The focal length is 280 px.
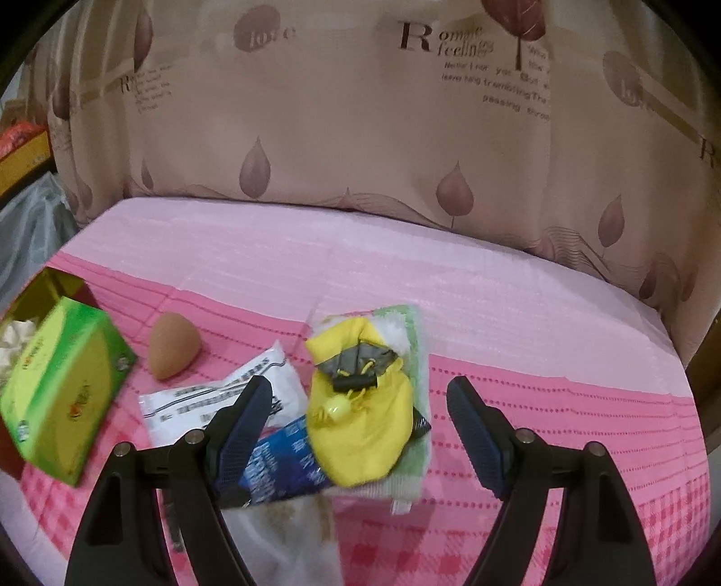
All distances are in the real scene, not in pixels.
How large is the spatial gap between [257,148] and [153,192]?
0.29 meters

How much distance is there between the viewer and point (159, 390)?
163 millimetres

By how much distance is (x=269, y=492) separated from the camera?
108 mm

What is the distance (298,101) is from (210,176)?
18.7cm

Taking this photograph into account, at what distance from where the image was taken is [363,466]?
0.11 meters

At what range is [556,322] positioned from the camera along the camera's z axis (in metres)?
0.25

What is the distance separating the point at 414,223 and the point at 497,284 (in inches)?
5.63

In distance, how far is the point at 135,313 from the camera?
8.45 inches

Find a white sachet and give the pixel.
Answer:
(216, 401)

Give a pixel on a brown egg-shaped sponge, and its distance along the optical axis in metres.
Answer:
(174, 345), 0.166 metres

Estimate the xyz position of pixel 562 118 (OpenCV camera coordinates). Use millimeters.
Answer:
(228, -210, 194)

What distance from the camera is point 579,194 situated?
259mm

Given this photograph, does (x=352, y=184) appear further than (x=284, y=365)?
Yes

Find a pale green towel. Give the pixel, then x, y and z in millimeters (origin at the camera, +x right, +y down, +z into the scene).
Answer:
[415, 352], at (33, 28, 163)

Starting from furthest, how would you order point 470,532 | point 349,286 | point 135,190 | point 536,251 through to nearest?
point 135,190
point 536,251
point 349,286
point 470,532

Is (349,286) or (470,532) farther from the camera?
(349,286)

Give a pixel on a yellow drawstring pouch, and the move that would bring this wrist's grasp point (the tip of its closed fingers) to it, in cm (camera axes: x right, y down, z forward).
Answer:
(361,419), offset (0.0, 1.6, -1.0)

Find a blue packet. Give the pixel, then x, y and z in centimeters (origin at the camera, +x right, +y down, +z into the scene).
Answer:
(284, 469), at (-3.8, 8.2, 11.8)

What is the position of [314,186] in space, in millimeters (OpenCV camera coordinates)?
(-61, -160, 348)

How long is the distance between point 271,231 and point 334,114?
0.17 meters

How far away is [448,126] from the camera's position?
250 millimetres

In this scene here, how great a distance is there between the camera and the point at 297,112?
0.28 metres
